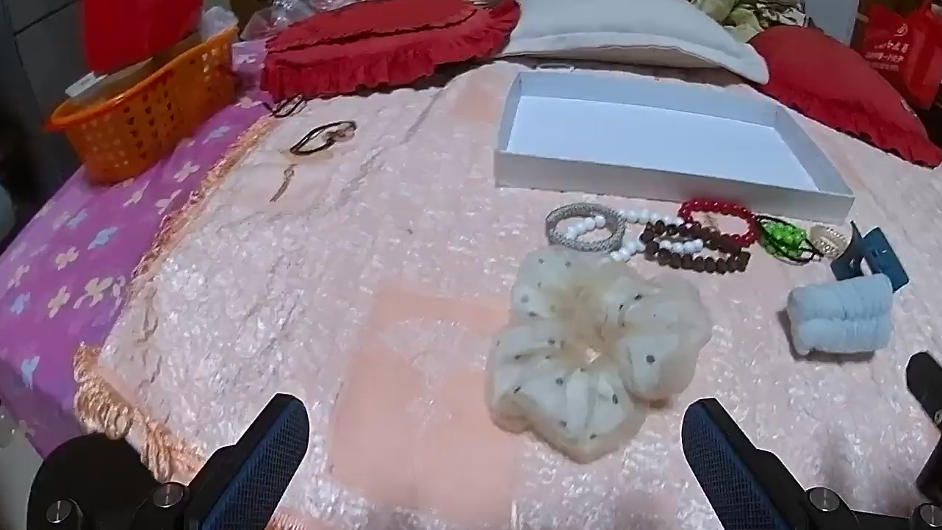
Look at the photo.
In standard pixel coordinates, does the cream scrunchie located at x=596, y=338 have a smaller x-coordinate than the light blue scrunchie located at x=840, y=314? yes
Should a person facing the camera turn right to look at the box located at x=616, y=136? no
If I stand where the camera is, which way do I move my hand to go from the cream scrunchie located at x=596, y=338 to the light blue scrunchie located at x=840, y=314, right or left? right
